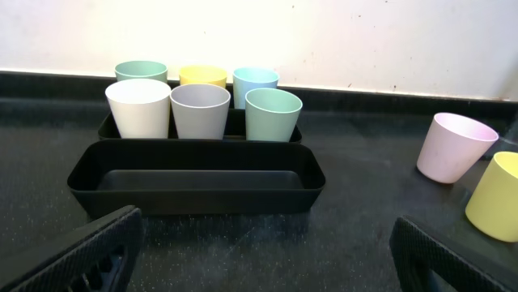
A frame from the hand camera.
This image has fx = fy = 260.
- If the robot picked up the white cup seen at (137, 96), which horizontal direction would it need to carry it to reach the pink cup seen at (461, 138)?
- right
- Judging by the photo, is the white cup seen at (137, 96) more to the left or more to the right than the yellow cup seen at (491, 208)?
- left
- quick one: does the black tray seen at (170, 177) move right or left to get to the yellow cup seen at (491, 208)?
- right
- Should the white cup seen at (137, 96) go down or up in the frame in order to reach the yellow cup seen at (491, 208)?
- down
